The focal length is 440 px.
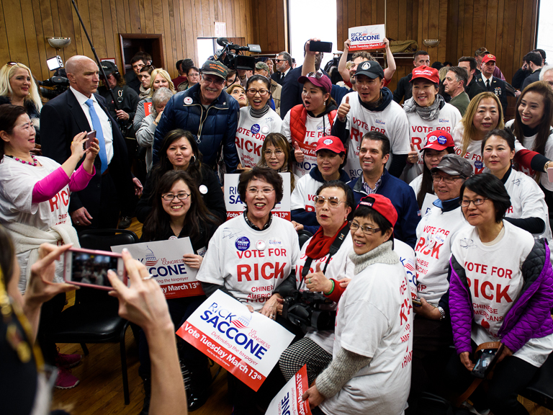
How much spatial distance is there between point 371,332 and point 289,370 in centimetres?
60

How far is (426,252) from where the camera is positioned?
101 inches

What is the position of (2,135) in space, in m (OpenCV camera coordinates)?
(-1.59, -0.42, 2.52)

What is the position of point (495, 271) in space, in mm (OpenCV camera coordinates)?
(1068, 311, 2138)

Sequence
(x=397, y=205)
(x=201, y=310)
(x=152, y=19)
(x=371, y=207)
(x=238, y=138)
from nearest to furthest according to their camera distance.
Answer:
1. (x=371, y=207)
2. (x=201, y=310)
3. (x=397, y=205)
4. (x=238, y=138)
5. (x=152, y=19)

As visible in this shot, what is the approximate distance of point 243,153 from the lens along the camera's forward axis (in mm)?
3968

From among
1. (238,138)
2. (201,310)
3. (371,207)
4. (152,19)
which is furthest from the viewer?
(152,19)

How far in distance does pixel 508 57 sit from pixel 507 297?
28.3 feet

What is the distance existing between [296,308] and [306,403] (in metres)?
0.45

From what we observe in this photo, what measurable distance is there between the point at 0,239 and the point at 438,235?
235 cm

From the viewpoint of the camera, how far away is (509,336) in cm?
209

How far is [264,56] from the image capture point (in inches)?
419

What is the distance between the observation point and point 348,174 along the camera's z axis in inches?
141

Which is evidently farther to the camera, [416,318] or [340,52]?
[340,52]

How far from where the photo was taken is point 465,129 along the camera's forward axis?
3.27 meters

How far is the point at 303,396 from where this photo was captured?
1.89 m

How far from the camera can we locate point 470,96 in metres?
6.22

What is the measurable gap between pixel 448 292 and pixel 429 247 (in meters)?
0.28

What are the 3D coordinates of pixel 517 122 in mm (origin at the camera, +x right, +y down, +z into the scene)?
(1770, -622, 3217)

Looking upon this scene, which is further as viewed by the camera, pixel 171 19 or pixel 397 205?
pixel 171 19

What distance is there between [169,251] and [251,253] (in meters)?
0.50

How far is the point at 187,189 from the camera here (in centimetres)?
274

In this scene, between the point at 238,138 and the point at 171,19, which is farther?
the point at 171,19
